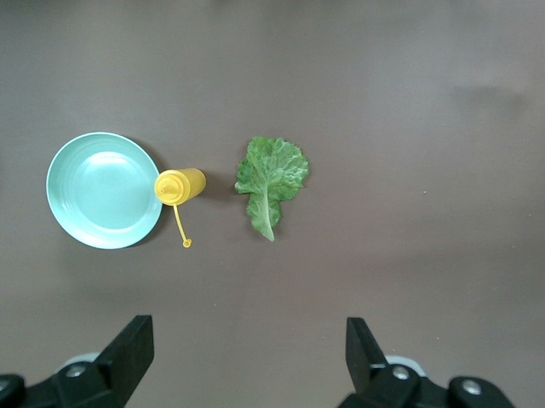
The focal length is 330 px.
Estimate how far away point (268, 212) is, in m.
0.556
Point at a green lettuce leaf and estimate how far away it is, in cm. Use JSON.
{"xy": [273, 170], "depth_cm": 55.2}
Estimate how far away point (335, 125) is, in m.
0.559
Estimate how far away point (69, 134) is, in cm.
56.4
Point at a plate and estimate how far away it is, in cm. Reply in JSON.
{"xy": [103, 200], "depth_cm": 57.5}
